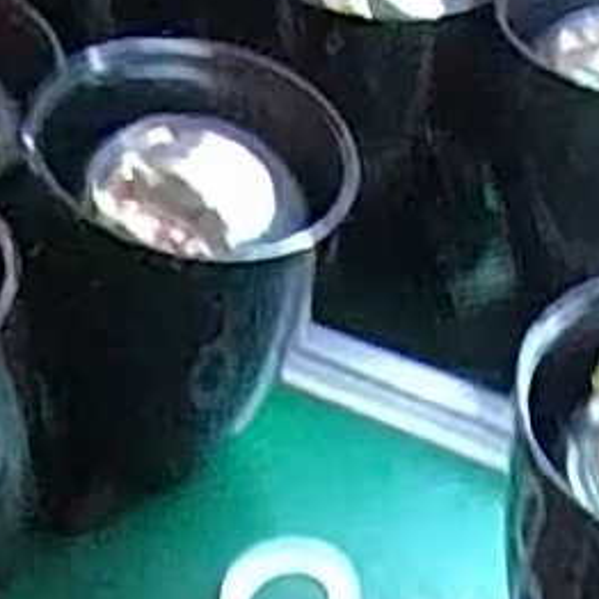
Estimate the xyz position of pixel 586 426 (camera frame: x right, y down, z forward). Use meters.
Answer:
(0.103, 0.046, 0.494)

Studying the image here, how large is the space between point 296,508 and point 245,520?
0.084ft

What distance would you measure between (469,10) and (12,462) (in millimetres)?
291

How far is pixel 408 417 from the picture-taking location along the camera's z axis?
71.4cm

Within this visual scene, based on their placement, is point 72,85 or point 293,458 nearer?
point 72,85

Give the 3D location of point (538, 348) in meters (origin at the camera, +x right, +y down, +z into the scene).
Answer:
(0.086, 0.018, 0.499)

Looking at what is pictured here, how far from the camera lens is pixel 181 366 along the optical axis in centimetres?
61.4

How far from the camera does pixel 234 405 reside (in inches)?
24.75

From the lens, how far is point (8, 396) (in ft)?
1.974

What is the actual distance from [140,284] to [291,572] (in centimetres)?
15.7

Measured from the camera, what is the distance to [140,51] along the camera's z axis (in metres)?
0.601

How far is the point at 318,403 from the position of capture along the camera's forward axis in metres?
0.718

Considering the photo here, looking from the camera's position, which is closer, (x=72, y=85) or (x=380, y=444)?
(x=72, y=85)

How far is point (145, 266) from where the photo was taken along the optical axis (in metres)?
0.557

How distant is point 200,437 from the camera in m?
0.646

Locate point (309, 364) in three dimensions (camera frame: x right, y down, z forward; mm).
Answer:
(6, 34, 733)

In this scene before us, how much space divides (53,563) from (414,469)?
177 mm

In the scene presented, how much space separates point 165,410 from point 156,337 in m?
0.047

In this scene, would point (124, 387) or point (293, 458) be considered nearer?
point (124, 387)

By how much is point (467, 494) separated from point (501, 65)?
0.694 feet

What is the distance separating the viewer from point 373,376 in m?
0.733
